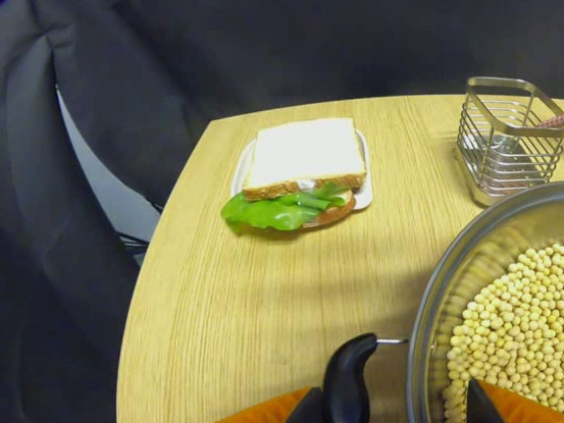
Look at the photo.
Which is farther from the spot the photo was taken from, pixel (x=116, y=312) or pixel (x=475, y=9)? Pixel (x=116, y=312).
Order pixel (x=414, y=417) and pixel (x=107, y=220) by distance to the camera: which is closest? Pixel (x=414, y=417).
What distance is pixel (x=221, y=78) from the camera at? Approx. 0.546 meters.
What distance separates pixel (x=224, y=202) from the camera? Approx. 0.342 meters.
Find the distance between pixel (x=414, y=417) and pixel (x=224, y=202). Approx. 0.285 meters.
